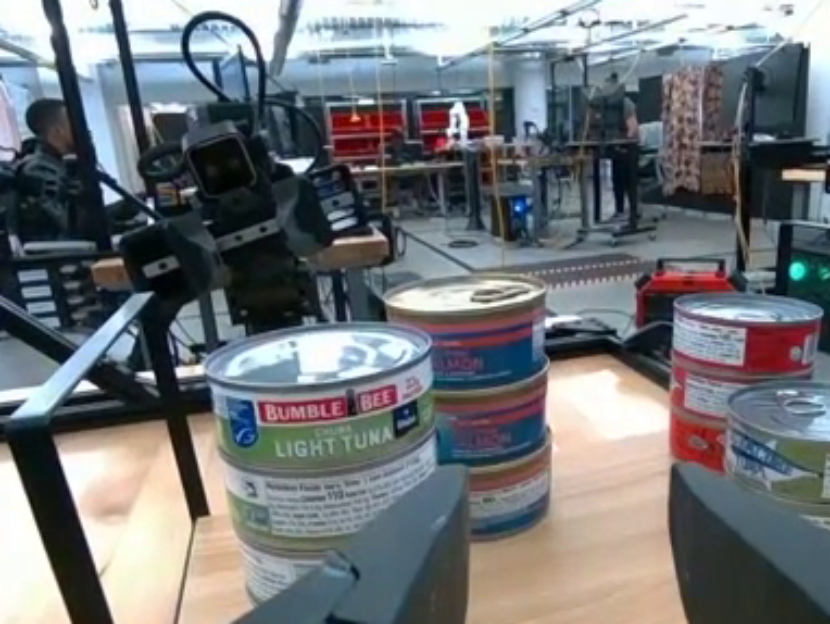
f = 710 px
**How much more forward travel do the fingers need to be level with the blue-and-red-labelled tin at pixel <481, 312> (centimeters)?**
24 cm

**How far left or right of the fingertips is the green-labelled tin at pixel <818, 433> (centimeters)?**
Right: 14 cm

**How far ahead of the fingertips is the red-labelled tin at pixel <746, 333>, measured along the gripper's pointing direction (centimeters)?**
30 cm

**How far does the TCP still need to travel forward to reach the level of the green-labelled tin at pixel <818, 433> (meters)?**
0.20 m

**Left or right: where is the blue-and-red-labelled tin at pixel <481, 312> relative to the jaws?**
Left

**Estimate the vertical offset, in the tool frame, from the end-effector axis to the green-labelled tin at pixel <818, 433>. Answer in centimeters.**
Down: 8 cm

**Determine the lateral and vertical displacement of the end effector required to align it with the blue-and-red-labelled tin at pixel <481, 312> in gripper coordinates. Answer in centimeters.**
Left: 2 cm, down: 4 cm

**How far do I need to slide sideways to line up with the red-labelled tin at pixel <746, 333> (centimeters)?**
Right: 14 cm

